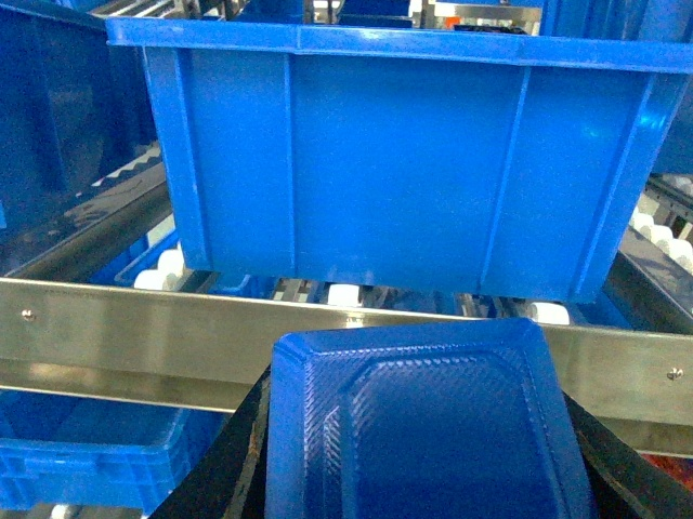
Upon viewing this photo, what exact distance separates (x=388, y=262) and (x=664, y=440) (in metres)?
0.219

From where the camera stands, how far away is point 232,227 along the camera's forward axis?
309 mm

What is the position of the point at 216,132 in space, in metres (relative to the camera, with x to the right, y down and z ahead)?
(-0.089, -0.089, 0.279)

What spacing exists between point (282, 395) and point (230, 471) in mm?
13

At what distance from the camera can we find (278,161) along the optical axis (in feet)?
0.928

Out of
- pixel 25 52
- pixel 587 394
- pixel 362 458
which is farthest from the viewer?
pixel 25 52

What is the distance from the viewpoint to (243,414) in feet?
0.246

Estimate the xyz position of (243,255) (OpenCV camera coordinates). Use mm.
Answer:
(-82, -11, 318)

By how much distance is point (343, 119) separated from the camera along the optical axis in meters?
0.266

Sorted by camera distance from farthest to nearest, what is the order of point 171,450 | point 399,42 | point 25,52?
point 171,450, point 25,52, point 399,42

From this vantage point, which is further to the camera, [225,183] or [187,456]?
[187,456]

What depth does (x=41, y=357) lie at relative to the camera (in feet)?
0.987

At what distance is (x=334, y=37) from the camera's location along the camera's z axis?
23.3 centimetres

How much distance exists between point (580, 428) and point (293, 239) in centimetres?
25.0

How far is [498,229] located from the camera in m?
0.291

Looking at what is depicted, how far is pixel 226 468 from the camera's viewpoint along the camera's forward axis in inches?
2.53

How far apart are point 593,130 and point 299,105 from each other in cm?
17.5

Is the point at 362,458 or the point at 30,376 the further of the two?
the point at 30,376

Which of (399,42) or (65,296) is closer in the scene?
(399,42)

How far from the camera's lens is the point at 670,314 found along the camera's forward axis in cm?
28.1

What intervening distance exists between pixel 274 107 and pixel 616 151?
0.684 ft

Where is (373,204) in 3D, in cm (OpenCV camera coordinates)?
(1.1, -4.4, 29.0)
